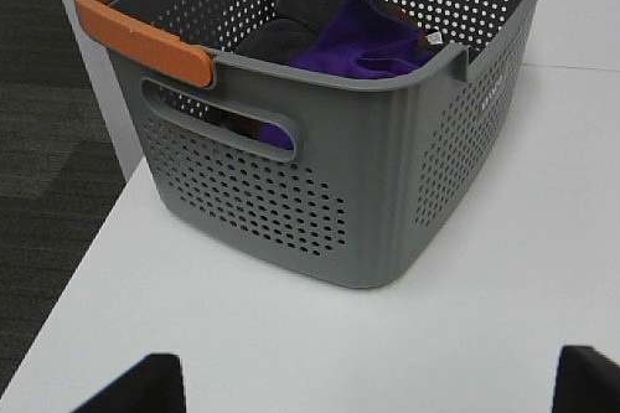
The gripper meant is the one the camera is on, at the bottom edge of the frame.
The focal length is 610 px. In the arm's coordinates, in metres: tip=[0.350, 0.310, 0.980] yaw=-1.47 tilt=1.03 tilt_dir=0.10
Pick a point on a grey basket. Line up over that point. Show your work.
Grey basket: pixel (332, 199)
Spot straight below the gripper: below the picture
Offset right in the picture ≈ -0.015 m
Offset up in the picture ≈ 0.211 m
Picture right, in the arm's axes = (cos(yaw), sin(yaw)) = (cos(-1.47), sin(-1.47)) = (0.101, -0.995)
Picture up, in the arm's axes = (-sin(yaw), cos(yaw)) = (0.995, 0.101)
Move = offset right × picture right + offset up × picture up = -0.015 × (0.101, -0.995) + 0.211 × (0.995, 0.101) = (0.208, 0.036) m
New position = tip + move = (0.350, 0.310) + (0.208, 0.036) = (0.558, 0.346) m
Distance to move = √(0.208² + 0.036²) = 0.211 m
Lined up before the move (within 0.02 m)? 0.211 ≥ 0.02, so no
